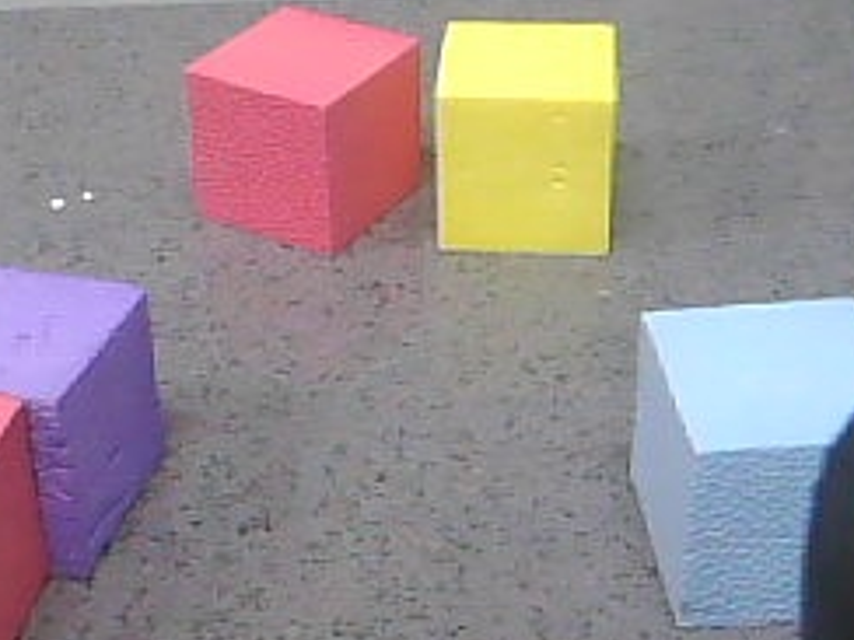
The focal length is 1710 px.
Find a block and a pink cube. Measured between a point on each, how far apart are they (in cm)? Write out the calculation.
Block: at (747, 389), depth ≈ 43.3 cm
Pink cube: at (306, 103), depth ≈ 57.5 cm
Gap in the image plane ≈ 14.7 cm
Depth gap = 57.5 − 43.3 = 14.2 cm
Total distance = √(gap in the image plane² + depth gap²) = √(14.7² + 14.2²) = 20.4 cm
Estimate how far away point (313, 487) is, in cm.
49.7
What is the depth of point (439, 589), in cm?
45.9
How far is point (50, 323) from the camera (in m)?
0.47
